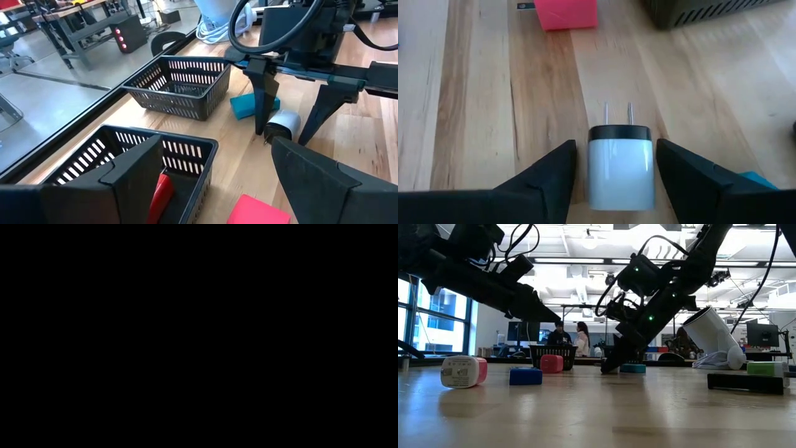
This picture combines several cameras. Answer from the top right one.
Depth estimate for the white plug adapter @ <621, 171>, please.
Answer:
0.080 meters
